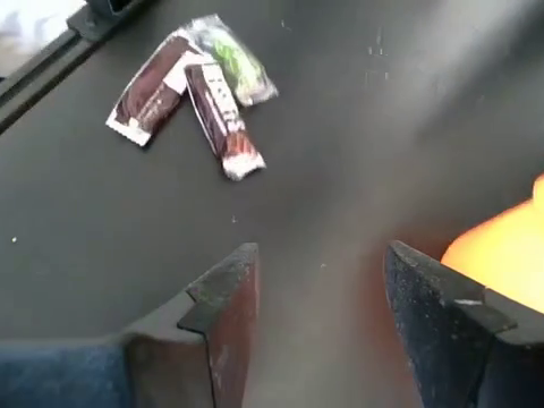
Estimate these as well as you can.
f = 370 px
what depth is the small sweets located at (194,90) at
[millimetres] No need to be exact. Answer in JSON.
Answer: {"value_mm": 249}
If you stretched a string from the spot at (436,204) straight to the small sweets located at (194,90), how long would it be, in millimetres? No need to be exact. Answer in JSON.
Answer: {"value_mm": 198}
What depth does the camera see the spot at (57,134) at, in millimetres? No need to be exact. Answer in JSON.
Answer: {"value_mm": 236}
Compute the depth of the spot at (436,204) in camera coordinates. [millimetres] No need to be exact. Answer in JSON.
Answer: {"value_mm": 281}
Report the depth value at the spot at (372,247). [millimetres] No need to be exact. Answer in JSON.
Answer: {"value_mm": 259}
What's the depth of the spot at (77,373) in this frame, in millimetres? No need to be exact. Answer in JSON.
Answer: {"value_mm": 36}
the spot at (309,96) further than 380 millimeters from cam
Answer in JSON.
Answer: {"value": false}
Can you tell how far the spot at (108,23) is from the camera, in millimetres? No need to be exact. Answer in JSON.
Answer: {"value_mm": 260}
